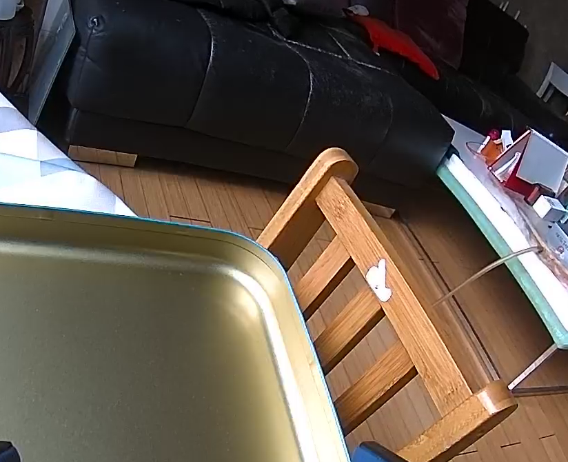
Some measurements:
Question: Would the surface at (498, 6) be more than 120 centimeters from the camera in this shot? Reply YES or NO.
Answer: YES.

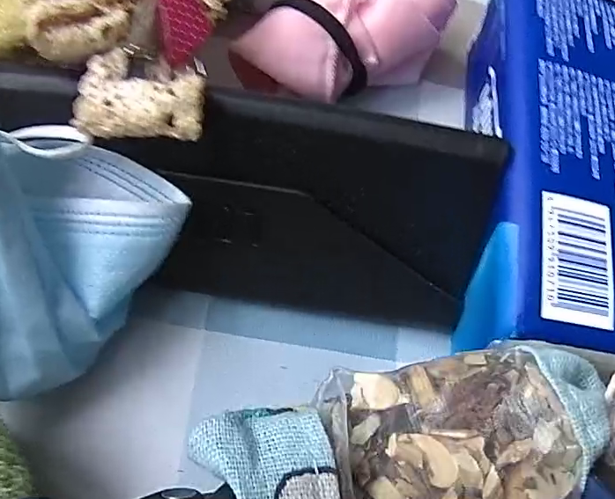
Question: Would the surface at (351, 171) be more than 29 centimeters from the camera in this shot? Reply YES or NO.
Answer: NO.

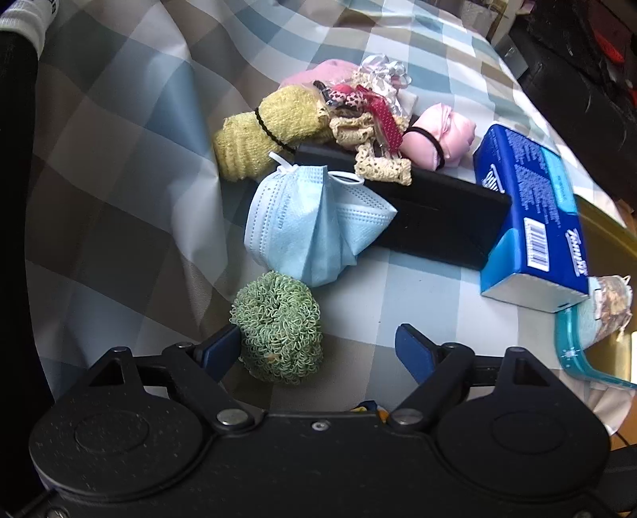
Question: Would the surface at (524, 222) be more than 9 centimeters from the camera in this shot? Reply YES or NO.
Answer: YES.

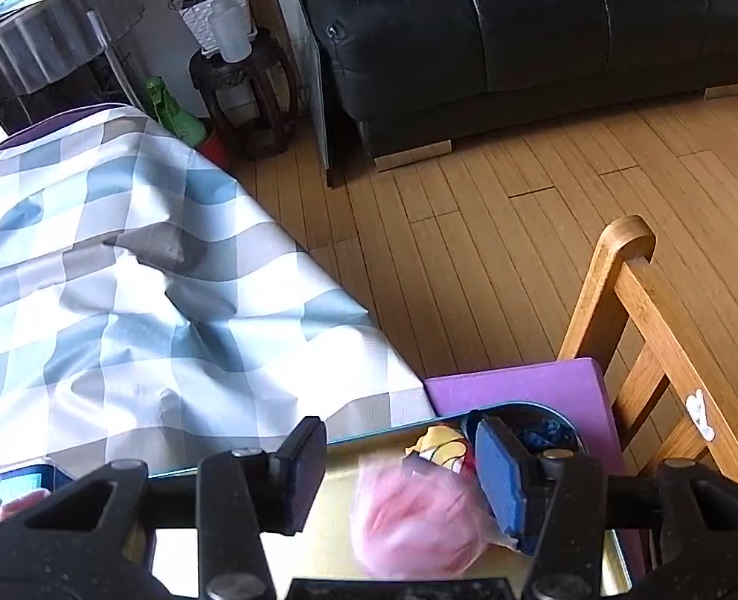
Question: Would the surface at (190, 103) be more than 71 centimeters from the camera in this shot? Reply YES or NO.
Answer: YES.

